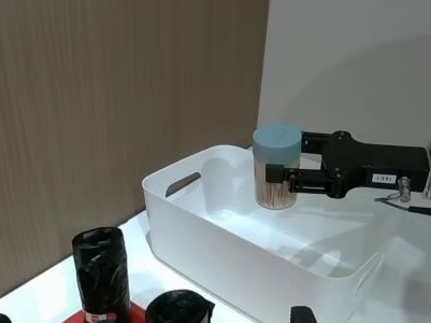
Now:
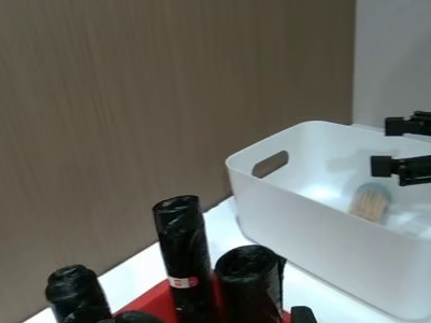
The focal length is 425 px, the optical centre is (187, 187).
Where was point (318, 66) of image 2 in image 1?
[229, 88]
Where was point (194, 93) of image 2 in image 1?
[111, 108]
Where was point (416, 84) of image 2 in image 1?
[313, 115]
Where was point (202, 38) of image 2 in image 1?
[123, 53]
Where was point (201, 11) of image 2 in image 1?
[124, 25]
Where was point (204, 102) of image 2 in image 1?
[121, 118]
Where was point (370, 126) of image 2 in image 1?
hidden
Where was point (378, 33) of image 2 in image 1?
[284, 64]
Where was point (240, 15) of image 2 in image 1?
[162, 33]
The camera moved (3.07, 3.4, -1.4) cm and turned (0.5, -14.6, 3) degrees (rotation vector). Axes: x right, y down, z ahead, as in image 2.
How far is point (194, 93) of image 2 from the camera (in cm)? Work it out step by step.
Same point in image 1: (111, 108)
Lens distortion: small
With the camera's turn undone = (111, 108) rotated by (-0.5, 14.6, -3) degrees = (216, 114)
Shift in x = 216 − 194 = 22 px
Pixels from centre = 216 − 187 = 29 px
Depth = (focal length × move right − pixels from centre × move ahead) ÷ shift = (425 × 3.07 − 29 × (-1.4)) ÷ 22 = (1304.75 − (-40.6)) ÷ 22 = 1345.35 ÷ 22 = 61.2 cm
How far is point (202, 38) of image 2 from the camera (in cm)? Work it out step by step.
Same point in image 1: (123, 53)
Lens distortion: small
With the camera's turn undone = (123, 53) rotated by (-0.5, 14.6, -3) degrees = (225, 59)
Shift in x = 225 − 202 = 23 px
Pixels from centre = 225 − 187 = 38 px
Depth = (focal length × move right − pixels from centre × move ahead) ÷ shift = (425 × 3.07 − 38 × (-1.4)) ÷ 23 = (1304.75 − (-53.2)) ÷ 23 = 1357.95 ÷ 23 = 59.0 cm
